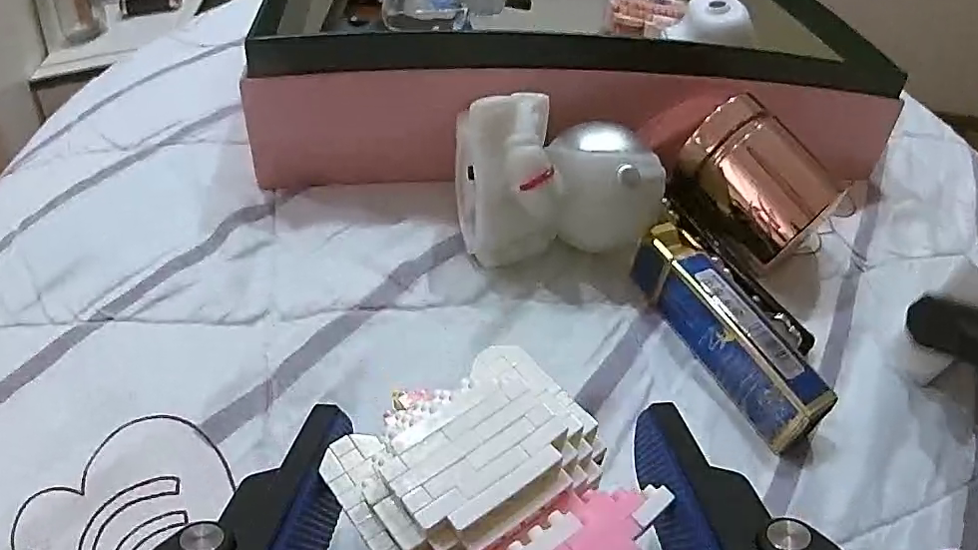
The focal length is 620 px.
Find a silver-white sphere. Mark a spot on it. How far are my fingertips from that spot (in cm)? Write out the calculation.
Where the fingertips would meet: at (487, 419), depth ~ 13.1 cm
Silver-white sphere: at (605, 191), depth ~ 17.9 cm
Forward = object depth - fingertip depth = 17.9 - 13.1 = 4.8 cm
Right of the fingertips ~ 3.5 cm
Down from the fingertips ~ -5.5 cm
Total distance = sqrt(forward**2 + right**2 + down**2) = sqrt(4.8**2 + 3.5**2 + (-5.5)**2) = 8.1 cm
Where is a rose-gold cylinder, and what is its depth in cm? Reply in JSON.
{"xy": [761, 174], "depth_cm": 18.1}
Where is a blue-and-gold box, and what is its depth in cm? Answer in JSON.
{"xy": [744, 352], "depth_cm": 15.7}
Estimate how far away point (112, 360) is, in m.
0.149
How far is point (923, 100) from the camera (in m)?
1.835
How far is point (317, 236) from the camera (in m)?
0.194
